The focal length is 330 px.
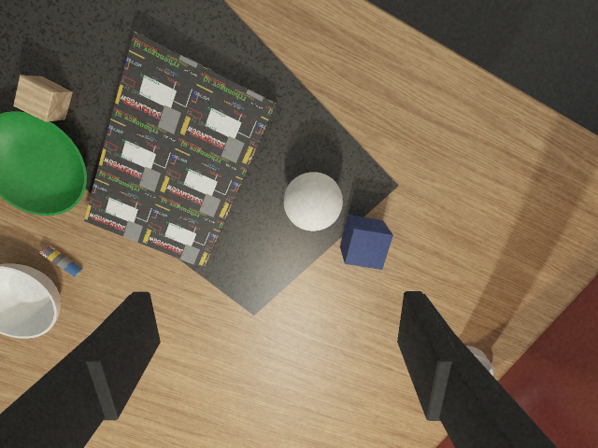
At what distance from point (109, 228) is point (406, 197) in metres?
0.366

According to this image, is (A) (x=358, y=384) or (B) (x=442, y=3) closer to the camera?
(A) (x=358, y=384)

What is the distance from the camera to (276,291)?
1.497 ft

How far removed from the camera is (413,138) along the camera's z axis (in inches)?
15.01

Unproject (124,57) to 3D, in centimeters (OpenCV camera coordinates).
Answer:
(-18.3, -17.5, 34.5)

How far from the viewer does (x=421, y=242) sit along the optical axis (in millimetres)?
432

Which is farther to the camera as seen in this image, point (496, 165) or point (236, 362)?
point (236, 362)

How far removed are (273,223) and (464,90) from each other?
10.52 inches

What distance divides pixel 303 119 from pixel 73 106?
0.836 ft

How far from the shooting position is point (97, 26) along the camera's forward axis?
13.16 inches

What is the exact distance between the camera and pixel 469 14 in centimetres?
91.9

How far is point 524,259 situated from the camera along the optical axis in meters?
0.443

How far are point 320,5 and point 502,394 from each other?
36.3 centimetres

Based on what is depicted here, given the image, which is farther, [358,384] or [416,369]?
[358,384]

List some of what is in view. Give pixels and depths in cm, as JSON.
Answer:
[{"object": "block", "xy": [365, 242], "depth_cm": 37.8}, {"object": "bowl", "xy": [38, 165], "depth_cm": 38.3}, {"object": "cube", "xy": [42, 98], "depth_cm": 32.9}, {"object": "book", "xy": [175, 152], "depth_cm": 36.4}, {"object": "ball", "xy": [313, 201], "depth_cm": 33.9}, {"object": "battery", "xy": [61, 260], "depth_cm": 42.2}]

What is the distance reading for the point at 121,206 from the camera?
38.8 centimetres

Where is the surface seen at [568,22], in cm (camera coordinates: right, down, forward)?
(76.4, -57.1, 93.0)

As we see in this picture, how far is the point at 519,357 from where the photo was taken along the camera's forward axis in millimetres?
508
